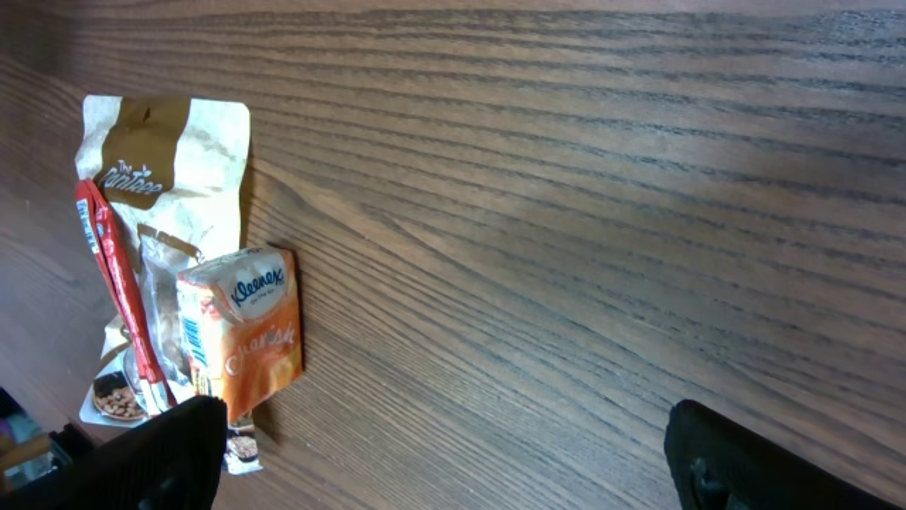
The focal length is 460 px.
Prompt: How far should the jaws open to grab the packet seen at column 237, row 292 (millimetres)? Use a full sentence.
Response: The span of the packet seen at column 237, row 292 from edge to edge is 53 mm.

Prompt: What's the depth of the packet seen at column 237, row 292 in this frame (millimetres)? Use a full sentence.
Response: The packet seen at column 237, row 292 has a depth from the camera of 205 mm.

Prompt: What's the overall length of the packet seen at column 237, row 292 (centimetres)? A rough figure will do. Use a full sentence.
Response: Measured along its longest side, the packet seen at column 237, row 292 is about 8 cm.

